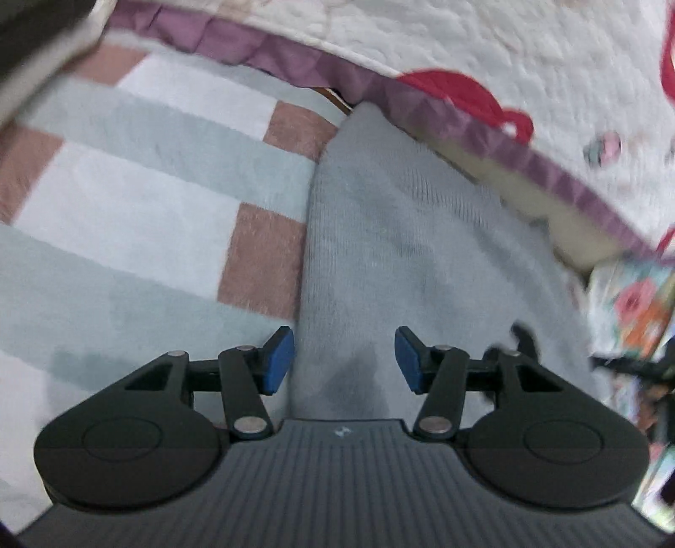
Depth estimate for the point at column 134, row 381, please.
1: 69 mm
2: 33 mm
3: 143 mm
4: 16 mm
1

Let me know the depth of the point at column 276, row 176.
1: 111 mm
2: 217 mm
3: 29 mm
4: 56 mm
2

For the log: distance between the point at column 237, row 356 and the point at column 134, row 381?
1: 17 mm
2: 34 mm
2

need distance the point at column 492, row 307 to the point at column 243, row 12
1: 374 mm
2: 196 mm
1

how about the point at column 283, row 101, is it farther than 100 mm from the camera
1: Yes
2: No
1

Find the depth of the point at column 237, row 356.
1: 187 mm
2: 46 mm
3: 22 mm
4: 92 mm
4

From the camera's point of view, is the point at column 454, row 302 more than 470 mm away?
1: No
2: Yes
1

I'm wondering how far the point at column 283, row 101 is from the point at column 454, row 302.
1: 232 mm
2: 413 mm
1

